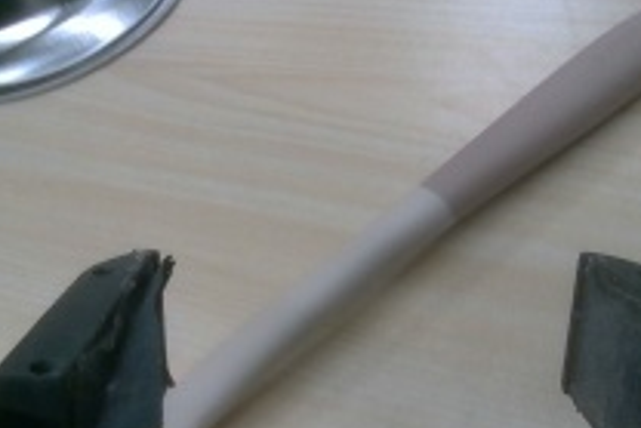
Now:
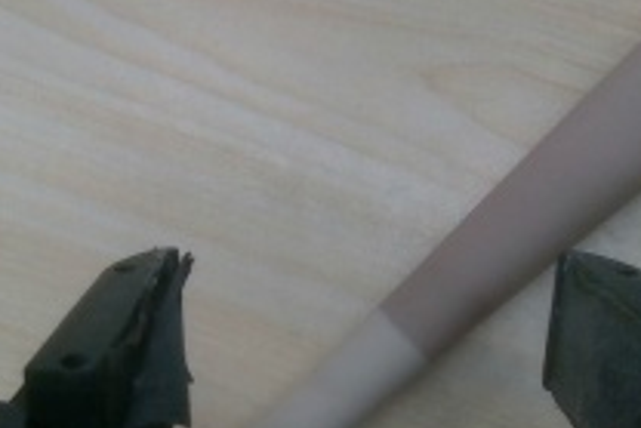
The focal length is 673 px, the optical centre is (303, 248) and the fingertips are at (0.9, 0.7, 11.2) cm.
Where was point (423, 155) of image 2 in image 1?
[444, 136]
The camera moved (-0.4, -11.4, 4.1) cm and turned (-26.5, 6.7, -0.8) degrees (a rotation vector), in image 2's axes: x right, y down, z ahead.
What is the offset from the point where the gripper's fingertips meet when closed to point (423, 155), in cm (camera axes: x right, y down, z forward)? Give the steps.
Match in image 1: (444, 136)
Lens distortion: small
Corrected for the turn = (444, 136) rotated by (26.5, -6.7, 0.8) degrees = (388, -232)
Parallax in y = -232 − 155 = -387 px
Pixels from centre = -232 − 248 = -480 px
Depth = (focal length × move down − pixels from centre × move ahead) / parallax = (673 × (-11.4) − (-480) × 4.1) / (-387) = (-7672.2 − (-1968)) / (-387) = -5704.2 / (-387) = 14.7 cm
Right of the camera = (x − centre x) × depth / focal length = (423 − 303) × 14.7 / 673 = 2.6 cm
Down from the camera = (y − centre y) × depth / focal length = (155 − 248) × 14.7 / 673 = -2.0 cm
From the fingertips = (right, down, depth) − fingertips = (2.6, -2.0, 14.7) − (0.9, 0.7, 11.2) = (1.7, -2.7, 3.5) cm
Is that point where the fingertips would close? no
